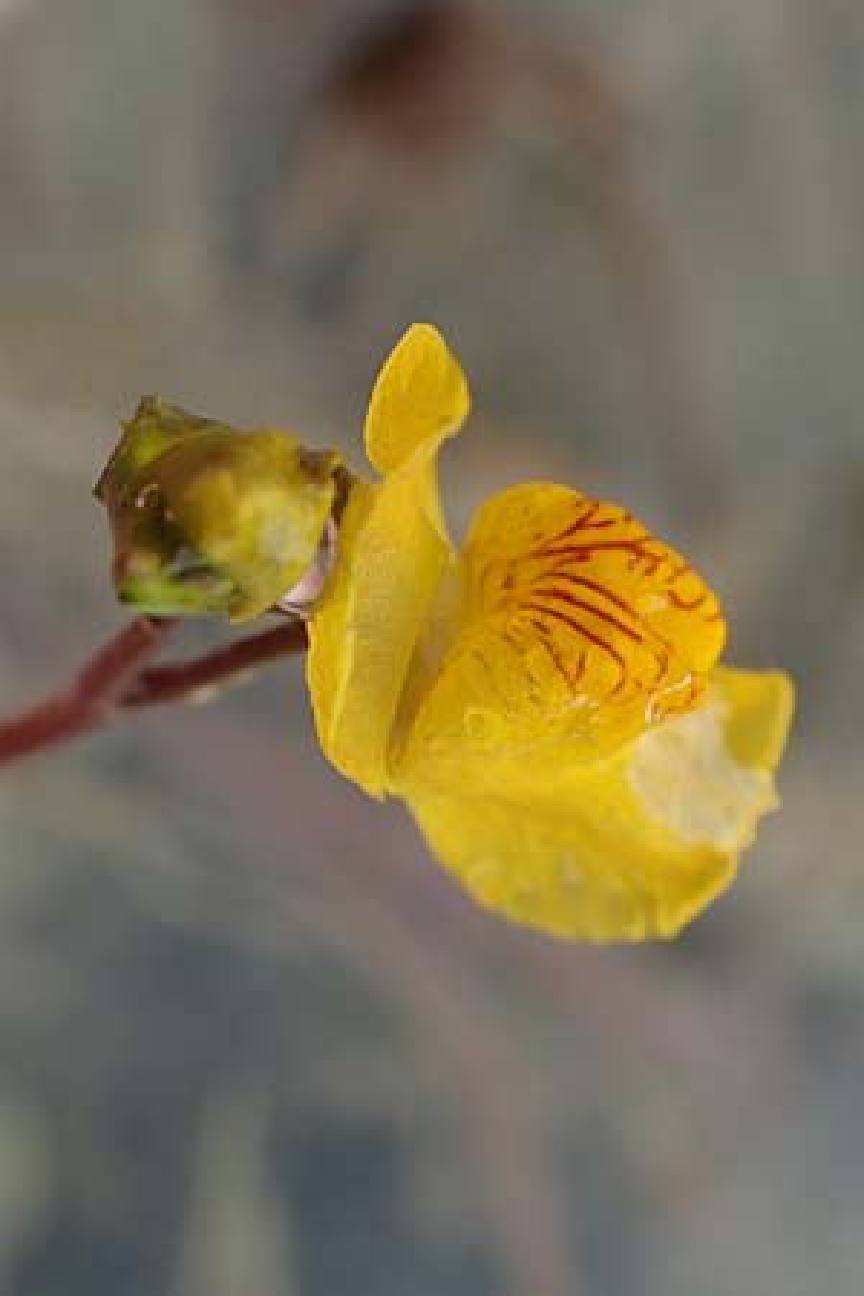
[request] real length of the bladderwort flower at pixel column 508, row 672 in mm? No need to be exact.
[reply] Roughly 18 mm.
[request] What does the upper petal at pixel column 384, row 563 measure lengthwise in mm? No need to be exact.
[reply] Roughly 11 mm.
